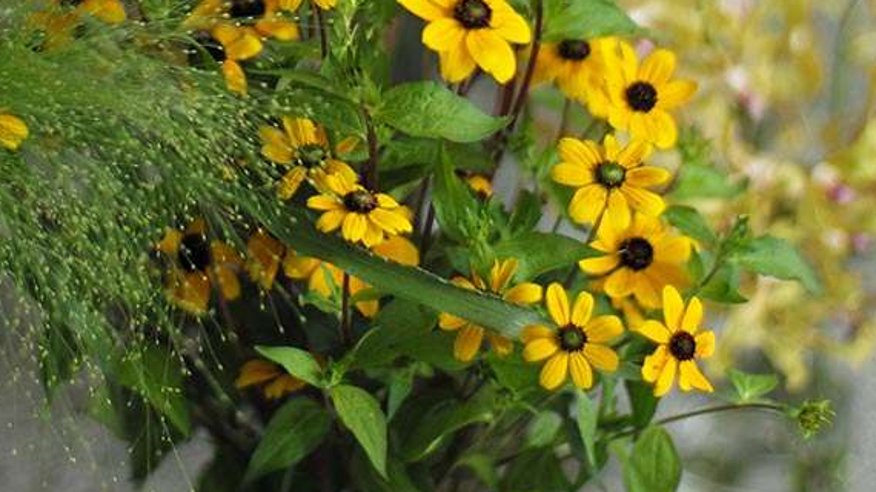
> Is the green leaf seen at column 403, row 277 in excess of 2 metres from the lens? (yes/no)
No
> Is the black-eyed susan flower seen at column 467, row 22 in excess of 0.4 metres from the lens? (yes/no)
Yes
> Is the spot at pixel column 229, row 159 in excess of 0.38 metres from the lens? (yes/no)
Yes
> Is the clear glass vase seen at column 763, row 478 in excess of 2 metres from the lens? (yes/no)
No
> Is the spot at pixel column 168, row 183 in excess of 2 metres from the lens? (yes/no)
No
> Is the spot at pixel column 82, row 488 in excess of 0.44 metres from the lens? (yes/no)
Yes
